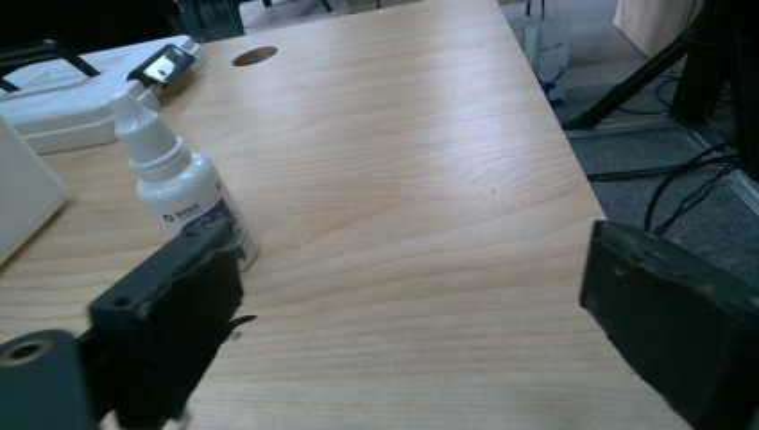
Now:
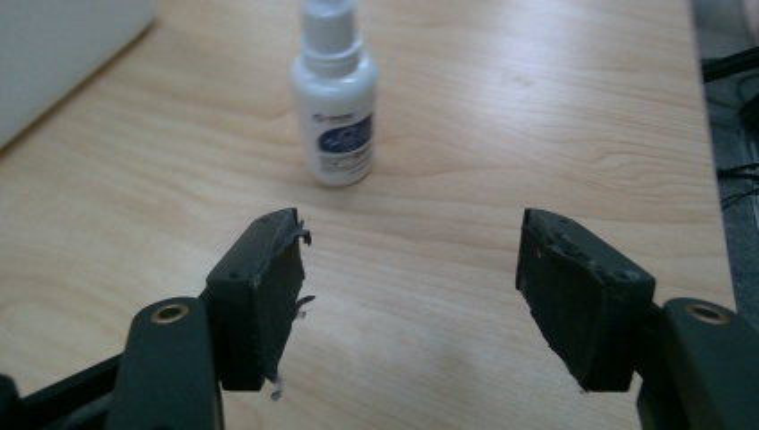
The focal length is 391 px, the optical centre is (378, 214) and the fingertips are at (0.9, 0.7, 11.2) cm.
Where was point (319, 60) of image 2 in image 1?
[145, 167]
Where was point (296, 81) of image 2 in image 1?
[139, 194]
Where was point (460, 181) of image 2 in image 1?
[342, 236]
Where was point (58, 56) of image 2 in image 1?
out of view
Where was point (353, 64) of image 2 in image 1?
[183, 162]
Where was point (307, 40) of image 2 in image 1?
[132, 158]
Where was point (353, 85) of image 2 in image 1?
[187, 179]
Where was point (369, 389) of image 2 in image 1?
out of view
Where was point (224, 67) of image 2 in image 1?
[128, 218]
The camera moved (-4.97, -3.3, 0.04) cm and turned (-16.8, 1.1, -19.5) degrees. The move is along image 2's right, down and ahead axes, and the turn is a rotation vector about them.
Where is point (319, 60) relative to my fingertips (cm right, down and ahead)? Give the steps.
Same point in image 1: (145, 167)
Lens distortion: small
Corrected for the turn = (145, 167) rotated by (16.8, -1.1, 19.5) degrees = (161, -47)
Shift in x = 161 - 319 = -158 px
Pixels from centre = 161 - 378 = -217 px
Depth = (focal length * move right - pixels from centre * move ahead) / shift = (391 * (-4.97) - (-217) * 0.04) / (-158) = (-1943.27 - (-8.68)) / (-158) = -1934.59 / (-158) = 12.2 cm
Right of the camera = (x - centre x) * depth / focal length = (319 - 378) * 12.2 / 391 = -1.8 cm
Down from the camera = (y - centre y) * depth / focal length = (60 - 214) * 12.2 / 391 = -4.8 cm
From the fingertips = (right, down, depth) - fingertips = (-1.8, -4.8, 12.2) - (0.9, 0.7, 11.2) = (-2.7, -5.5, 1.0) cm
If I closed now, would that point be between the fingertips? no
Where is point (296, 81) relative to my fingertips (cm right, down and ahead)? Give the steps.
Same point in image 1: (139, 194)
Lens distortion: small
Corrected for the turn = (139, 194) rotated by (16.8, -1.1, 19.5) degrees = (149, -17)
Shift in x = 149 - 296 = -147 px
Pixels from centre = 149 - 378 = -229 px
Depth = (focal length * move right - pixels from centre * move ahead) / shift = (391 * (-4.97) - (-229) * 0.04) / (-147) = (-1943.27 - (-9.16)) / (-147) = -1934.11 / (-147) = 13.2 cm
Right of the camera = (x - centre x) * depth / focal length = (296 - 378) * 13.2 / 391 = -2.8 cm
Down from the camera = (y - centre y) * depth / focal length = (81 - 214) * 13.2 / 391 = -4.5 cm
From the fingertips = (right, down, depth) - fingertips = (-2.8, -4.5, 13.2) - (0.9, 0.7, 11.2) = (-3.7, -5.2, 2.0) cm
If I closed now, would that point be between the fingertips? no
